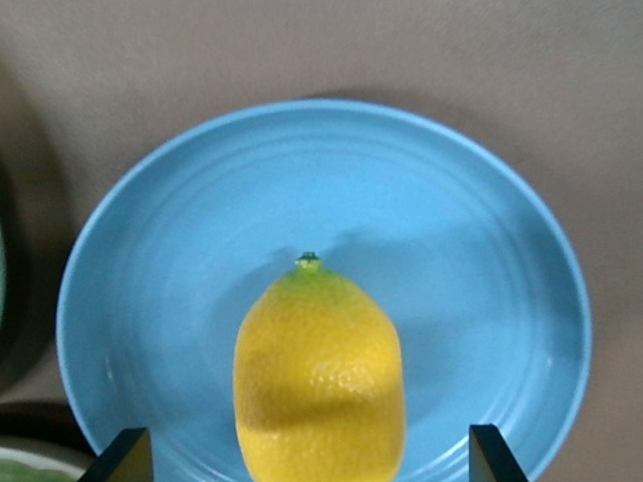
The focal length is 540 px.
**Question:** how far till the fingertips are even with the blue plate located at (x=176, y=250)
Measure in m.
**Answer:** approximately 0.045 meters

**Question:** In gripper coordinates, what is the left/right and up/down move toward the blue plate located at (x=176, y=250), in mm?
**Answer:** 53 millimeters to the left and 50 millimeters up

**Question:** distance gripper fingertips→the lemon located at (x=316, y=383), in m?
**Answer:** approximately 0.015 meters

